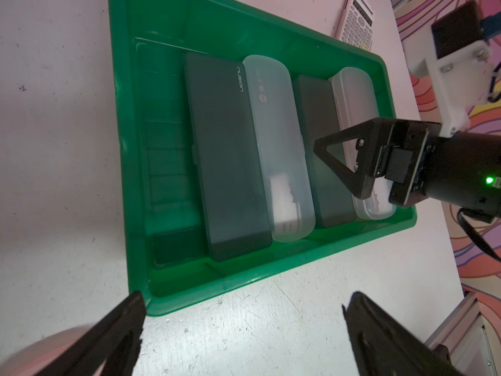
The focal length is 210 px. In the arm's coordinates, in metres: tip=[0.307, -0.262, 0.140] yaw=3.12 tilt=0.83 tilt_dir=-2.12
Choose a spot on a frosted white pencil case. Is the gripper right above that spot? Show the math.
Frosted white pencil case: pixel (278, 146)
Going straight down, the gripper lands at: (199, 276)
Gap right in the picture ~ 0.100 m
Gap up in the picture ~ 0.126 m
Picture right, in the arm's axes = (cos(yaw), sin(yaw)) = (cos(3.12), sin(3.12)) = (-1.000, 0.022)
Picture up, in the arm's axes = (-sin(yaw), cos(yaw)) = (-0.022, -1.000)
Move = gap right * picture right + gap up * picture up = 0.100 * (-1.000, 0.022) + 0.126 * (-0.022, -1.000) = (-0.103, -0.124) m
New position = tip + move = (0.307, -0.262) + (-0.103, -0.124) = (0.204, -0.386) m
Distance to move = sqrt((-0.103)**2 + (-0.124)**2) = 0.161 m
Lined up (within 0.02 m)? 0.161 >= 0.02, so no
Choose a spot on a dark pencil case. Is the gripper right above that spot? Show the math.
Dark pencil case: pixel (226, 156)
Going straight down, the gripper lands at: (199, 276)
Gap right in the picture ~ 0.031 m
Gap up in the picture ~ 0.102 m
Picture right, in the arm's axes = (cos(yaw), sin(yaw)) = (cos(3.12), sin(3.12)) = (-1.000, 0.022)
Picture up, in the arm's axes = (-sin(yaw), cos(yaw)) = (-0.022, -1.000)
Move = gap right * picture right + gap up * picture up = 0.031 * (-1.000, 0.022) + 0.102 * (-0.022, -1.000) = (-0.033, -0.101) m
New position = tip + move = (0.307, -0.262) + (-0.033, -0.101) = (0.274, -0.363) m
Distance to move = sqrt((-0.033)**2 + (-0.101)**2) = 0.106 m
Lined up (within 0.02 m)? 0.106 >= 0.02, so no
